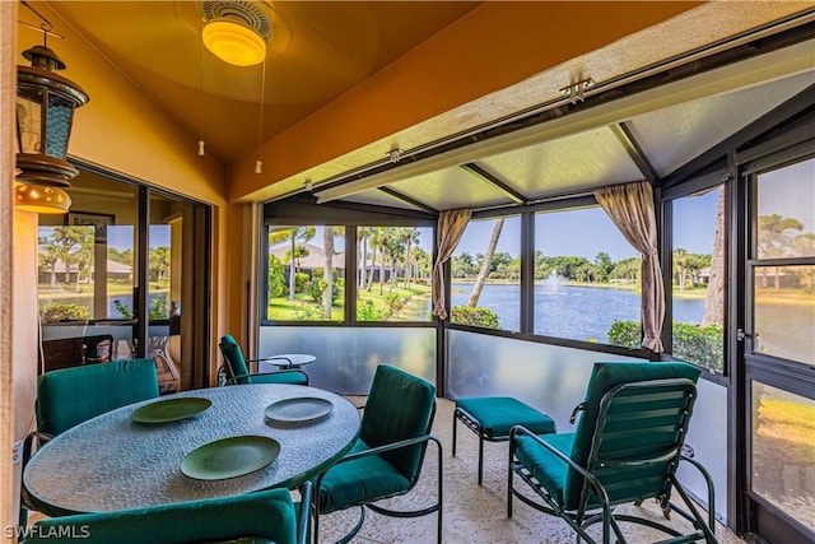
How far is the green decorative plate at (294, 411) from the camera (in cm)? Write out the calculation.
Endpoints: (264, 414), (333, 407)
Real size: about 36.1 cm
Apparent size = sqrt((333 - 264)^2 + (414 - 407)^2) = 69 px
Focal length: about 360 px
Depth = focal length * real size / apparent size = 360 * 36.1 / 69 = 188.3 cm
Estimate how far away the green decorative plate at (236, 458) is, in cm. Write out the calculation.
Endpoints: (180, 468), (281, 448)
Real size: about 39.5 cm
Apparent size = sqrt((281 - 180)^2 + (468 - 448)^2) = 103 px
Depth = focal length * real size / apparent size = 360 * 39.5 / 103 = 138.1 cm
